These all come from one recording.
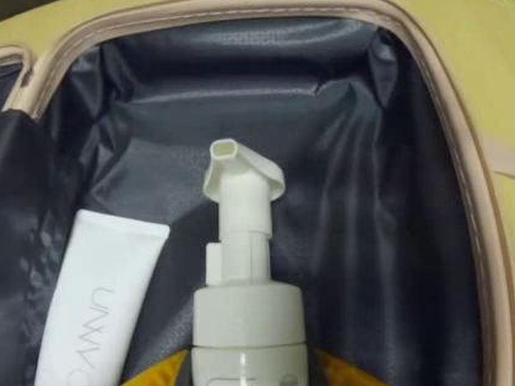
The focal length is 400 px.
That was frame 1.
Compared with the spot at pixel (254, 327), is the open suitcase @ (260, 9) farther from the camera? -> yes
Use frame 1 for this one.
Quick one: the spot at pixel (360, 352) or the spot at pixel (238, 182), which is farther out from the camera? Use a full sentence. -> Between the spot at pixel (238, 182) and the spot at pixel (360, 352), the one lying at greater depth is the spot at pixel (360, 352).
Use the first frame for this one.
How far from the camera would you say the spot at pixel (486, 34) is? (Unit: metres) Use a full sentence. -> Looking through the camera, the spot at pixel (486, 34) is about 0.317 meters away.
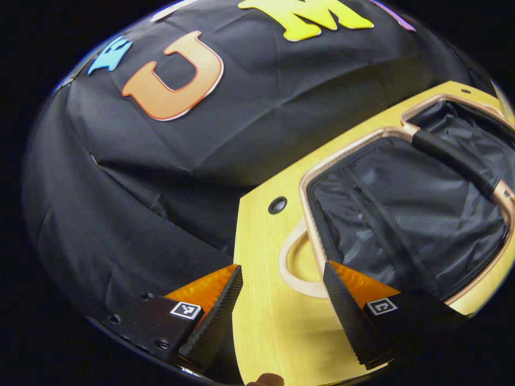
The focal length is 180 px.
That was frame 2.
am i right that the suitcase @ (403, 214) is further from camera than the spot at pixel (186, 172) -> no
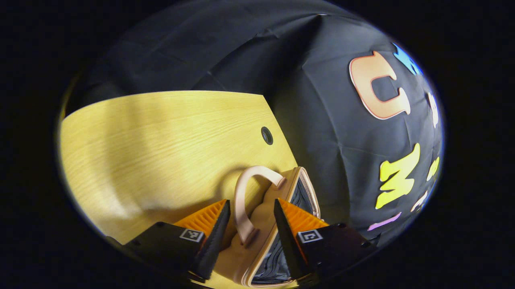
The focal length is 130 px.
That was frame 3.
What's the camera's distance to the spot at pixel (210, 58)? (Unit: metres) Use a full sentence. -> The depth at the spot at pixel (210, 58) is 0.346 meters.
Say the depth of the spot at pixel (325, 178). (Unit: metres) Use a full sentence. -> The distance between the lens and the spot at pixel (325, 178) is 0.448 meters.
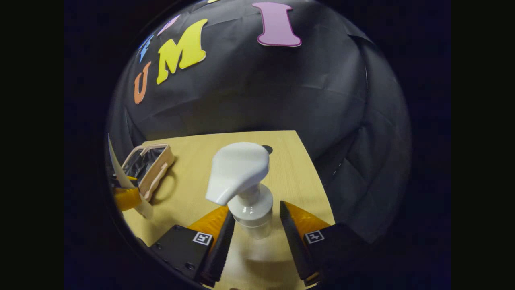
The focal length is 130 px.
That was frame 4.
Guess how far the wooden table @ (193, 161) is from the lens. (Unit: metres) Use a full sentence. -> In this image, the depth of the wooden table @ (193, 161) is roughly 0.405 meters.
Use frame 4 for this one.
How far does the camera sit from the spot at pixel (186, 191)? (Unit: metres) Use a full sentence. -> The distance between the lens and the spot at pixel (186, 191) is 0.296 meters.
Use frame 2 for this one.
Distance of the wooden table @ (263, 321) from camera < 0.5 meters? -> yes
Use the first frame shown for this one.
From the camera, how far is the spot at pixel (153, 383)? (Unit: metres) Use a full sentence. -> The z-distance from the camera to the spot at pixel (153, 383) is 0.113 meters.
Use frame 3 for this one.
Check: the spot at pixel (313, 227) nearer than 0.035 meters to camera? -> no
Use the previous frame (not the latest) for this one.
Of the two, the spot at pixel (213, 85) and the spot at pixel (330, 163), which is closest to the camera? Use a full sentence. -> Comparing the spot at pixel (213, 85) with the spot at pixel (330, 163), the nearer to the camera is the spot at pixel (330, 163).
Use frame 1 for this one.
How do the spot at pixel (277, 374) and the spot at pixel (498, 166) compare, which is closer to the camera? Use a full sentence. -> Looking at the spot at pixel (277, 374) and the spot at pixel (498, 166), what sits nearer the lens is the spot at pixel (277, 374).
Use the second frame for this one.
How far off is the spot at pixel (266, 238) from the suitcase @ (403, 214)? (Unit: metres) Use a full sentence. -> The suitcase @ (403, 214) and the spot at pixel (266, 238) are 0.255 meters apart.
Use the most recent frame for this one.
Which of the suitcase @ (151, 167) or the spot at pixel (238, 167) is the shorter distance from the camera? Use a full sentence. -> Between the suitcase @ (151, 167) and the spot at pixel (238, 167), the one closer to the camera is the spot at pixel (238, 167).
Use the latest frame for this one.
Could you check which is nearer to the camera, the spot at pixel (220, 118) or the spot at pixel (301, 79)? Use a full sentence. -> Of the spot at pixel (220, 118) and the spot at pixel (301, 79), the shallower in depth is the spot at pixel (301, 79).
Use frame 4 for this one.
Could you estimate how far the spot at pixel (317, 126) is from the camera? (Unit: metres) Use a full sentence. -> The distance from the camera to the spot at pixel (317, 126) is 0.522 meters.
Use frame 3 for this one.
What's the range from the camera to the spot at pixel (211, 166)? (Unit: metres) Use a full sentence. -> Measured from the camera, the spot at pixel (211, 166) is 0.161 meters away.
